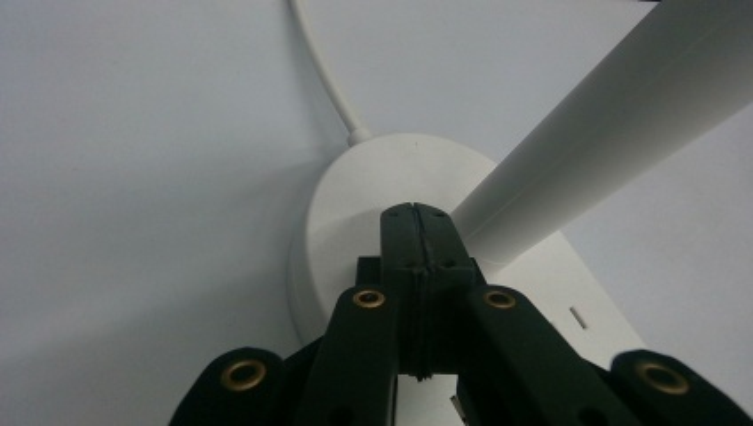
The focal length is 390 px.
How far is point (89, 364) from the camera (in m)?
0.099
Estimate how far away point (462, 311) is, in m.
0.072
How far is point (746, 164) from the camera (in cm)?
32.6
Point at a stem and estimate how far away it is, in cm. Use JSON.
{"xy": [602, 125], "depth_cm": 6.9}
